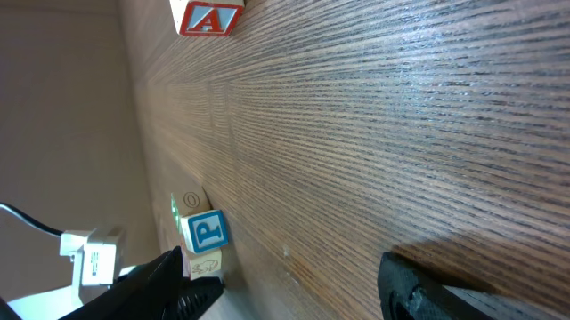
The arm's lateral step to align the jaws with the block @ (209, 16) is 37 millimeters to the left.
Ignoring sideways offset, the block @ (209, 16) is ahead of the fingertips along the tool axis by 91 millimeters.
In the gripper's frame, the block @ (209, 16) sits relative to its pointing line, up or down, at 77 millimeters up.
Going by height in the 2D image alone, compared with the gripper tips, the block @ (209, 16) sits higher.
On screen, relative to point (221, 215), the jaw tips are lower.
